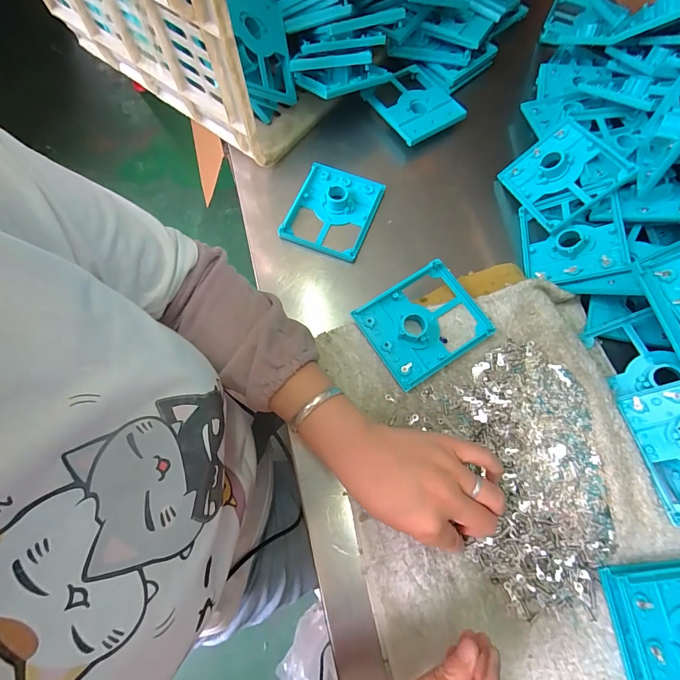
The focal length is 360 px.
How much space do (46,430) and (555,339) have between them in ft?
1.354

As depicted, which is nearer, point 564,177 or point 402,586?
point 402,586

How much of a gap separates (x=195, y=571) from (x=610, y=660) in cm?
33.1

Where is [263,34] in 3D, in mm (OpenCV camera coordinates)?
(-87, -350, 418)

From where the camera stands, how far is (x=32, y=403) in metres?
0.169

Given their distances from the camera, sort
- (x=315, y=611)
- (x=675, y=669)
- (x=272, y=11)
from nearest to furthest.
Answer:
(x=675, y=669) → (x=272, y=11) → (x=315, y=611)

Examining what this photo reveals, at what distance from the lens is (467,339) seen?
1.222 ft

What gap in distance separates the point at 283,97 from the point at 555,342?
1.393 ft

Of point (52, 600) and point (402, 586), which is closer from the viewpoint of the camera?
point (52, 600)

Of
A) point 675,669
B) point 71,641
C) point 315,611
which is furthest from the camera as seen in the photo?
point 315,611

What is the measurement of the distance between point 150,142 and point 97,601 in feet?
5.900

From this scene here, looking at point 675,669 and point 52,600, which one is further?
point 675,669

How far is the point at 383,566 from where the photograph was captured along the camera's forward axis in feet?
1.061

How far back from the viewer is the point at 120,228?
24.6cm

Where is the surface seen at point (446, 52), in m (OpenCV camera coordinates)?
(0.148, -0.398, 0.506)

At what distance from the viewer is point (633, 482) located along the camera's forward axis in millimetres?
325

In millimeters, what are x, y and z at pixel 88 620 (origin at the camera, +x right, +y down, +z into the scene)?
(-120, 134, 173)

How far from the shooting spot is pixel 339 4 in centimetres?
42.7

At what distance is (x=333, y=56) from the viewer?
422mm

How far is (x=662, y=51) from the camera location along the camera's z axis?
448mm

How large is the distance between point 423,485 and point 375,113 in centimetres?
46.6

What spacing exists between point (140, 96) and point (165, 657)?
1887 mm

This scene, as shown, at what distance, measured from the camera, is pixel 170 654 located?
0.197 meters
